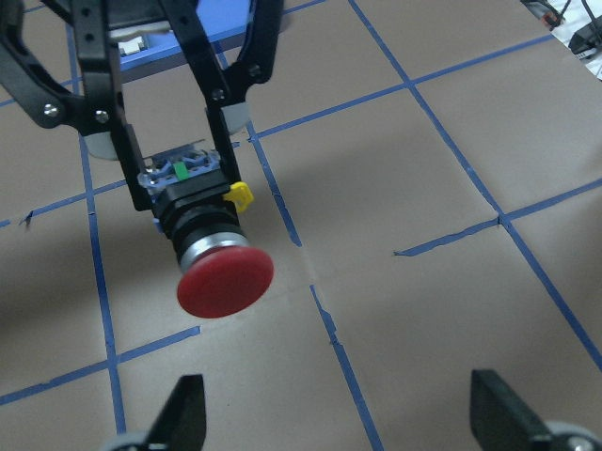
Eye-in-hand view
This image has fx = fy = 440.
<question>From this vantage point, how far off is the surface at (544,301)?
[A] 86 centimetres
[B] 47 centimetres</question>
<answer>B</answer>
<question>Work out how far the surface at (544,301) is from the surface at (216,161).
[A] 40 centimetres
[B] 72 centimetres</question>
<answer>A</answer>
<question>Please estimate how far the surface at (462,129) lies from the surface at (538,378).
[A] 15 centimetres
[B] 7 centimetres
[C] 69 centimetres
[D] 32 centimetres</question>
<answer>D</answer>
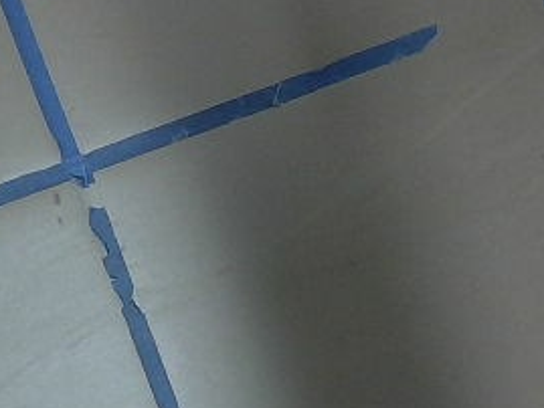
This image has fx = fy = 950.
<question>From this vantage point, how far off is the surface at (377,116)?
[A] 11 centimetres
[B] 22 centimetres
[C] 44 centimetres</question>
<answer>C</answer>
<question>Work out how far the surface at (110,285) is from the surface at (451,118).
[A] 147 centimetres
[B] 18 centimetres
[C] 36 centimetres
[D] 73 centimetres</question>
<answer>B</answer>
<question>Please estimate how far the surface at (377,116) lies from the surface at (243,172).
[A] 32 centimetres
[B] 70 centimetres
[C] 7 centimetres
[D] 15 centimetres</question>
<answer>C</answer>
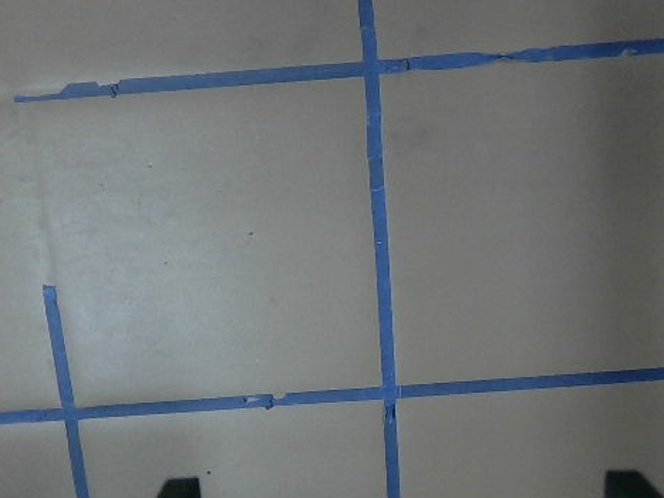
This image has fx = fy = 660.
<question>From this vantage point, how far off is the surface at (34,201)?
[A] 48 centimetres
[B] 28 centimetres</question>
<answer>A</answer>
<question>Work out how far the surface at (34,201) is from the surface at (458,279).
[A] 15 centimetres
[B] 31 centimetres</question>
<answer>B</answer>
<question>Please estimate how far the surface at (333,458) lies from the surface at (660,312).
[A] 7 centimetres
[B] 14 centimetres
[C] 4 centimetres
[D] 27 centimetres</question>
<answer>D</answer>
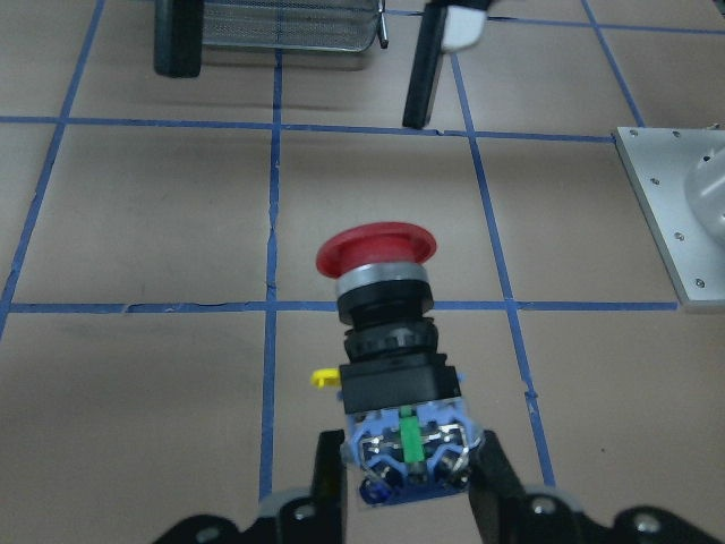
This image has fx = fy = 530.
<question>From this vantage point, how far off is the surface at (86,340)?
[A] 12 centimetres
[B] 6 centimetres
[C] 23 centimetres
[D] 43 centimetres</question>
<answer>D</answer>
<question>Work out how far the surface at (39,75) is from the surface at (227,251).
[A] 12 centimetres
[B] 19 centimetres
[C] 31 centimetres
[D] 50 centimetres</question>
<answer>C</answer>
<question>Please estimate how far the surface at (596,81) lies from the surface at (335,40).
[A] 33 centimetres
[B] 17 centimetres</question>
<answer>A</answer>
